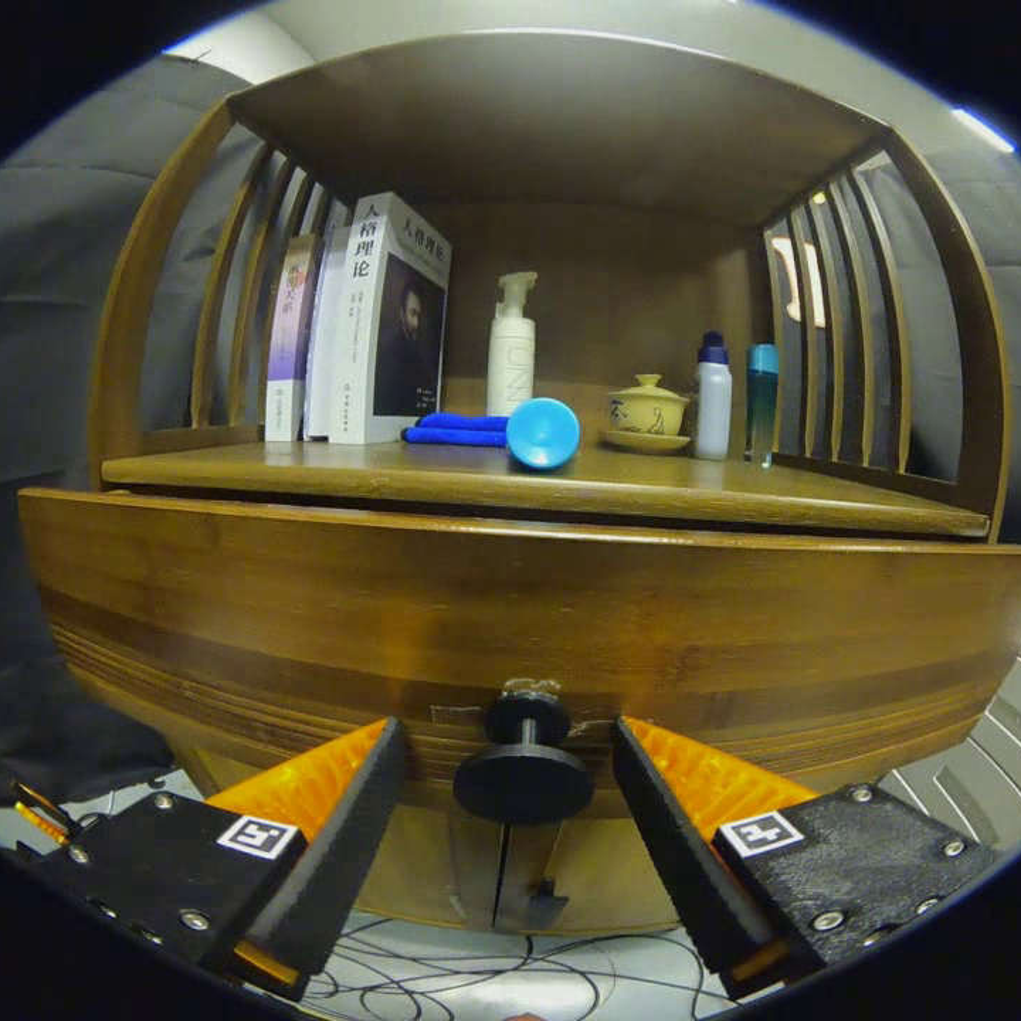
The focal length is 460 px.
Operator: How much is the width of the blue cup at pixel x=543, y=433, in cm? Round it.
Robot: About 3 cm
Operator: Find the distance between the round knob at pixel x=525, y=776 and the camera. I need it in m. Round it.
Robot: About 0.11 m
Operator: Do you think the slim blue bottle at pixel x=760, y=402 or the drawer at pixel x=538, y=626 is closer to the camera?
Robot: The drawer
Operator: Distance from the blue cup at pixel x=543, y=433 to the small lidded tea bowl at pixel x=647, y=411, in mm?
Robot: About 235 mm
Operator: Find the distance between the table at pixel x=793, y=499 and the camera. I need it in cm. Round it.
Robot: About 18 cm
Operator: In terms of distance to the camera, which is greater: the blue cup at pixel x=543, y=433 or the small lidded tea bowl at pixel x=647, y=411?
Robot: The small lidded tea bowl
